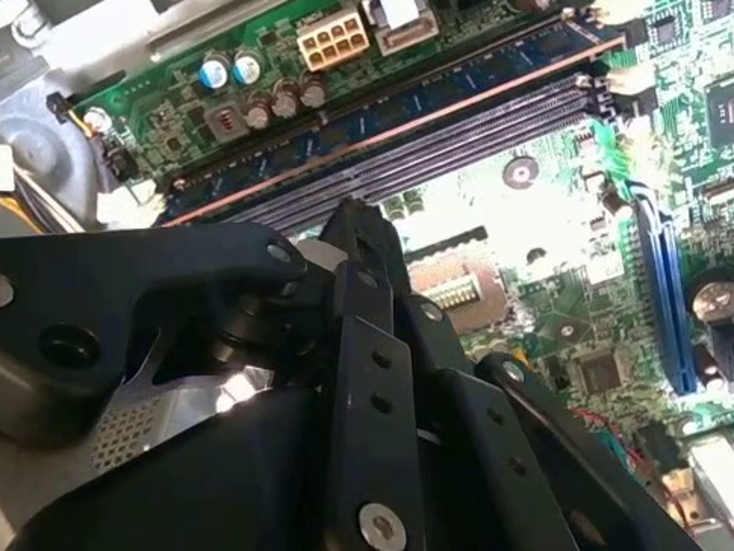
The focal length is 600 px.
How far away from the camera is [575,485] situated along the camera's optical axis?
99 mm

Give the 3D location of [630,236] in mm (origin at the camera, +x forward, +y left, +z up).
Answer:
(222, -96, 14)

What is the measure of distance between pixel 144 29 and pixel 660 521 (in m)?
0.180

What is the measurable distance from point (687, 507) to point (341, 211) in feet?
0.717

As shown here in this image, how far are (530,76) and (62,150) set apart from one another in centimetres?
15.5

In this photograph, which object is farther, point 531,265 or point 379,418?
point 531,265

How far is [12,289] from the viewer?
0.070 metres

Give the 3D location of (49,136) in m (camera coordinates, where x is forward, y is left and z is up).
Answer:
(0.199, 0.109, 0.048)

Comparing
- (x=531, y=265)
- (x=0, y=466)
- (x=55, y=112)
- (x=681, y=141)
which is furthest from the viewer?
(x=531, y=265)

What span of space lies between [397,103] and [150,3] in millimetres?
79

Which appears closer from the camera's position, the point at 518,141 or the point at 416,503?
the point at 416,503

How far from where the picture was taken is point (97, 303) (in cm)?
7.6

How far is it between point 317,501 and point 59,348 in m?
0.035

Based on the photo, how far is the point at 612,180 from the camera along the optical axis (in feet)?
0.684

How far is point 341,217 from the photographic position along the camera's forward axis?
14.3 cm

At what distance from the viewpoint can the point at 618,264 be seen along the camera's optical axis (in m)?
0.229

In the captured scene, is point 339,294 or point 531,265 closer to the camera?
point 339,294

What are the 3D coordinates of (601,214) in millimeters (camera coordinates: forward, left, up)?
(216, -84, 22)

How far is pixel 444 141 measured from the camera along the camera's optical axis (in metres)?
0.191

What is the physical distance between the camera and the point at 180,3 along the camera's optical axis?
0.176m

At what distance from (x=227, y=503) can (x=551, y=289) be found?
189 mm

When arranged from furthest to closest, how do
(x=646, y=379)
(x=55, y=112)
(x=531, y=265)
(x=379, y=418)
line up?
(x=646, y=379) → (x=531, y=265) → (x=55, y=112) → (x=379, y=418)

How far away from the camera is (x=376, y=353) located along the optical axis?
96mm
